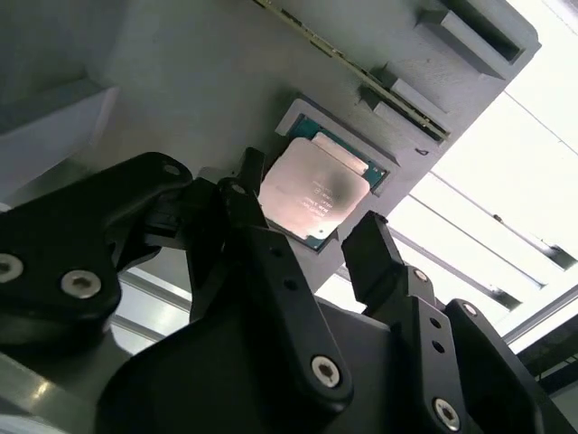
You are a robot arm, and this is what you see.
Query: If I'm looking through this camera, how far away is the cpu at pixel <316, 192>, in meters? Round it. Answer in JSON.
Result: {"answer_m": 0.16}
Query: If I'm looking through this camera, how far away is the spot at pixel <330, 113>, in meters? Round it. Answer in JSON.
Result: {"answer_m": 0.16}
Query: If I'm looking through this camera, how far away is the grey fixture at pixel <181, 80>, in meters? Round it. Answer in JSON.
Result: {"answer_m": 0.16}
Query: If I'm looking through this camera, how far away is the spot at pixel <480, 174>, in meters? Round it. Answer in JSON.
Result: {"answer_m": 0.18}
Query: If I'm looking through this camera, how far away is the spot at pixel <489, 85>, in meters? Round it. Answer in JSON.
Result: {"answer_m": 0.15}
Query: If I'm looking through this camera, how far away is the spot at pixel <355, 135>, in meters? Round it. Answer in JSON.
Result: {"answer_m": 0.16}
